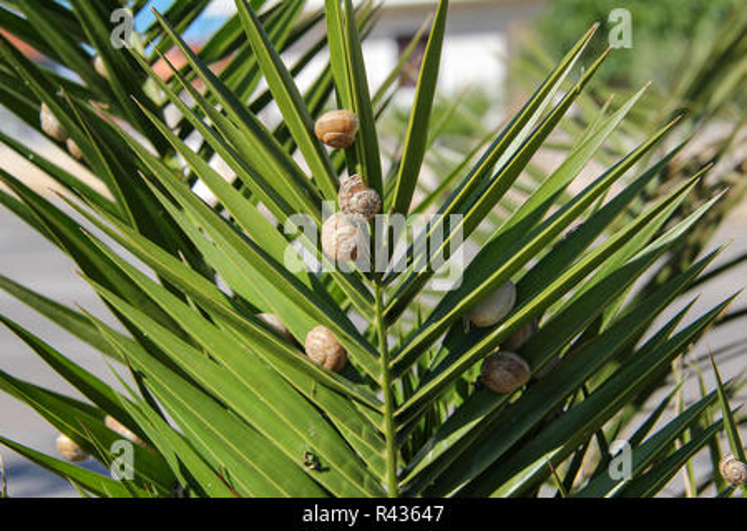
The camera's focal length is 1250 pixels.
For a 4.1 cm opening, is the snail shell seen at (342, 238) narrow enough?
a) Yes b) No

a) Yes

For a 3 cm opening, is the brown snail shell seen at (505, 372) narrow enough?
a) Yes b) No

a) Yes

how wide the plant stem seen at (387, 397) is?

0.4 cm

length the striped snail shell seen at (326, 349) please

1.8 cm

